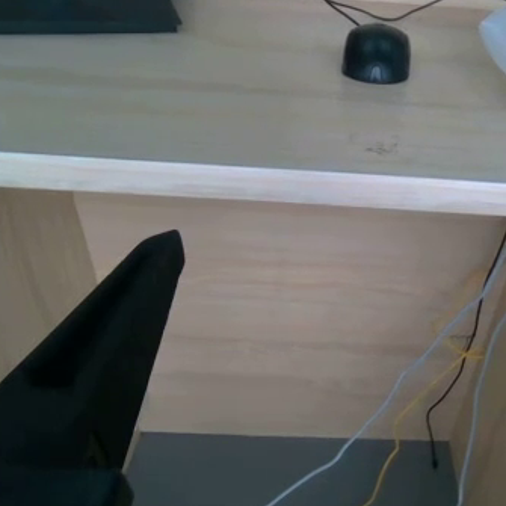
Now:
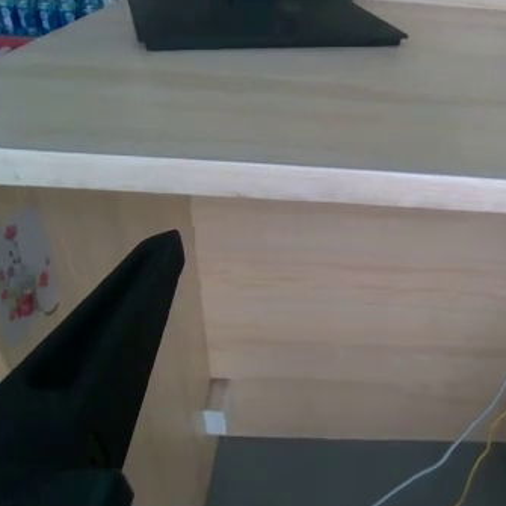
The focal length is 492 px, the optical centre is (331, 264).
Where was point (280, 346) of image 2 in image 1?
[184, 338]
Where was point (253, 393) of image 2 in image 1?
[166, 384]
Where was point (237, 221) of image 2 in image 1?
[119, 212]
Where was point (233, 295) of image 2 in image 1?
hidden
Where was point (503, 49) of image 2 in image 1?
[279, 36]
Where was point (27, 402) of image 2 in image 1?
on the gripper
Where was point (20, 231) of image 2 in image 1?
out of view
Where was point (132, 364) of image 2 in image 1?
on the gripper
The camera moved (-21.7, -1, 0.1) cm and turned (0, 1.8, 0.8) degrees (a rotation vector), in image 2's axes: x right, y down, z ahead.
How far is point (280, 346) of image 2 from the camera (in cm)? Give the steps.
In image 1: (184, 338)
Lens distortion: small
With the camera's turn undone = (184, 338) rotated by (0, -1.8, -0.8) degrees = (168, 341)
Disparity in x = 168 - 280 = -112 px
Pixels from centre = 168 - 331 = -163 px
Depth = (focal length × move right - pixels from centre × move ahead) / disparity = (492 × (-21.7) - (-163) × 0.1) / (-112) = (-10676.4 - (-16.3)) / (-112) = -10660.1 / (-112) = 95.2 cm
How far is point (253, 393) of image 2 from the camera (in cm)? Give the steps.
In image 1: (166, 384)
Lens distortion: small
With the camera's turn undone = (166, 384) rotated by (0, -1.8, -0.8) degrees = (150, 388)
Disparity in x = 150 - 253 = -103 px
Pixels from centre = 150 - 331 = -181 px
Depth = (focal length × move right - pixels from centre × move ahead) / disparity = (492 × (-21.7) - (-181) × 0.1) / (-103) = (-10676.4 - (-18.1)) / (-103) = -10658.3 / (-103) = 103.5 cm
